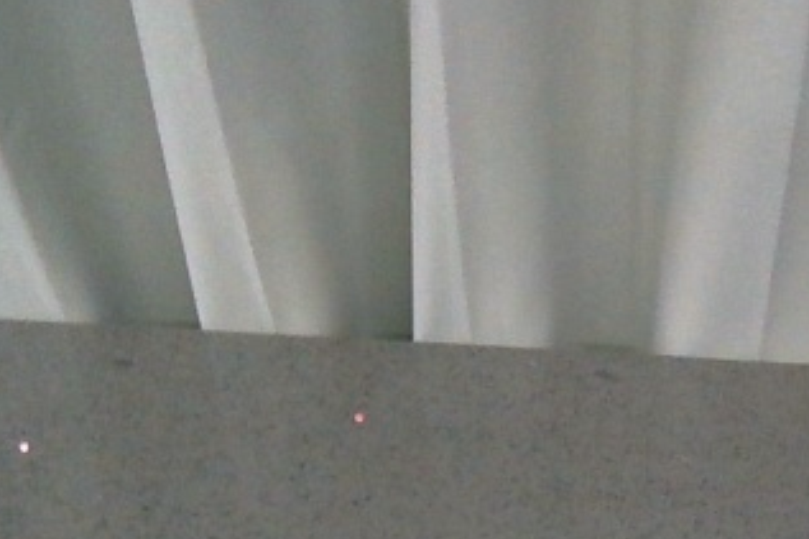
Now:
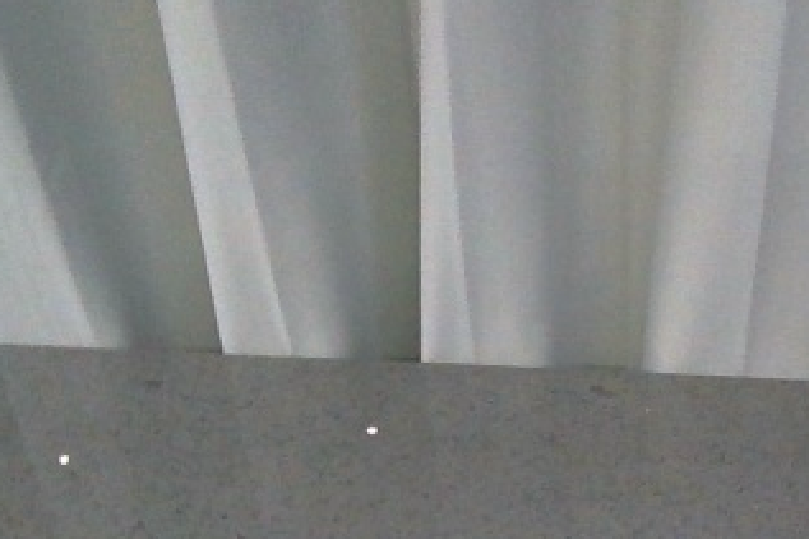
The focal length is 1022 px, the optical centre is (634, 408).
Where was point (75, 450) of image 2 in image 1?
[36, 437]
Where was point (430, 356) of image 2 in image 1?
[422, 334]
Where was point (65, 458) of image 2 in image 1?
[25, 446]
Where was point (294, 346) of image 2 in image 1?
[276, 322]
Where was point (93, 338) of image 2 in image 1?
[60, 311]
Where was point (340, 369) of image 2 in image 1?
[326, 348]
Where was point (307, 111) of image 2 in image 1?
[287, 68]
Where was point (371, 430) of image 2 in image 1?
[357, 417]
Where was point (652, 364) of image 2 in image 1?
[662, 345]
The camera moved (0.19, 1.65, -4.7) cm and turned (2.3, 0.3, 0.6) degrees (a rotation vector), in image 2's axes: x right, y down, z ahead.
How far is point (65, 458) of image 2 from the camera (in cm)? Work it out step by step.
Match in image 1: (25, 446)
Lens distortion: small
Corrected for the turn = (25, 446) rotated by (-2.3, -0.3, -0.6) degrees = (17, 494)
Shift in x = 17 − 65 = -48 px
Pixels from centre = 17 − 634 = -617 px
Depth = (focal length × move right − pixels from centre × move ahead) / shift = (1022 × 0.19 − (-617) × (-4.7)) / (-48) = (194.18 − 2899.9) / (-48) = -2705.72 / (-48) = 56.4 cm
